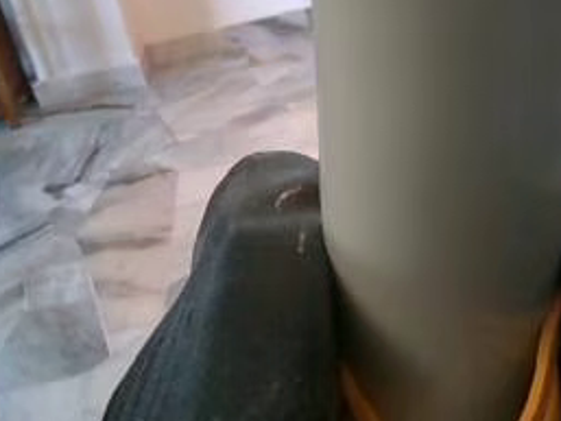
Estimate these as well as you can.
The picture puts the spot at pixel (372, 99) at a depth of 6.3 centimetres.
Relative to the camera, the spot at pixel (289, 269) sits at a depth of 7.0 centimetres.
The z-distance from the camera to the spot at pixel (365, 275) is 7.0 centimetres.
